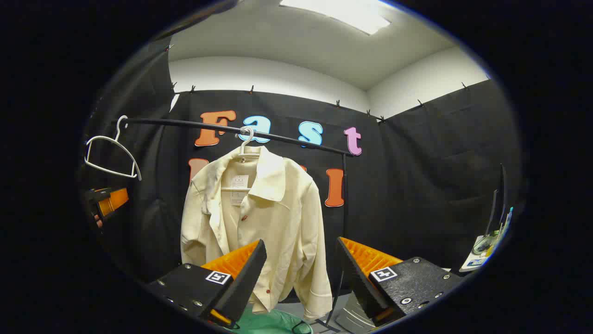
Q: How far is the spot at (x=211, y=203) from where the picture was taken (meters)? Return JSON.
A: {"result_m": 0.325}
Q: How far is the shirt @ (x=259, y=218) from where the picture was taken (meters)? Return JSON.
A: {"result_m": 0.307}
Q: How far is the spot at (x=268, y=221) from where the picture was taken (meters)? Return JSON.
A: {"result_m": 0.321}
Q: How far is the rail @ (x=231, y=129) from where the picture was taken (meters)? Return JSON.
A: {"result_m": 0.398}
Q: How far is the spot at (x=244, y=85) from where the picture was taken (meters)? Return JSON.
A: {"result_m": 1.426}
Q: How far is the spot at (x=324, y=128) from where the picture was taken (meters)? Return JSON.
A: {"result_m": 1.146}
